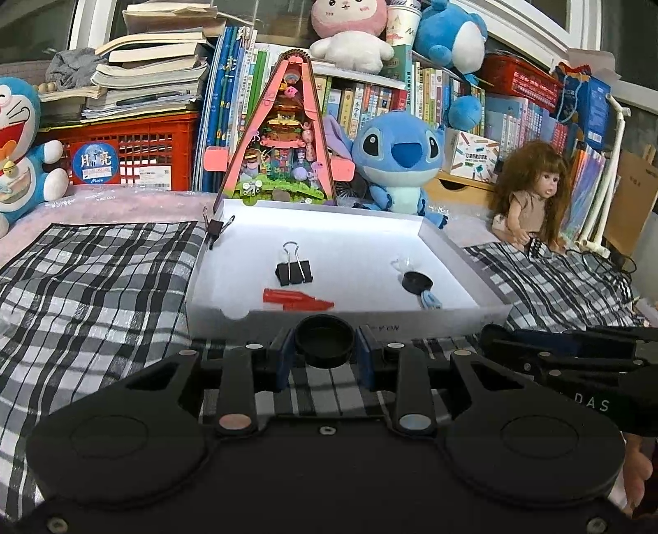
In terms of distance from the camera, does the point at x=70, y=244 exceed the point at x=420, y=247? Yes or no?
no
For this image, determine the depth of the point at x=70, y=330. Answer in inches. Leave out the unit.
7.1
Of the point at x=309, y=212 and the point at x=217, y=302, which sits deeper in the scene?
point at x=309, y=212
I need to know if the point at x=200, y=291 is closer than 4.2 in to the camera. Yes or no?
no
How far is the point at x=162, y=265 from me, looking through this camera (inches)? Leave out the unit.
10.6
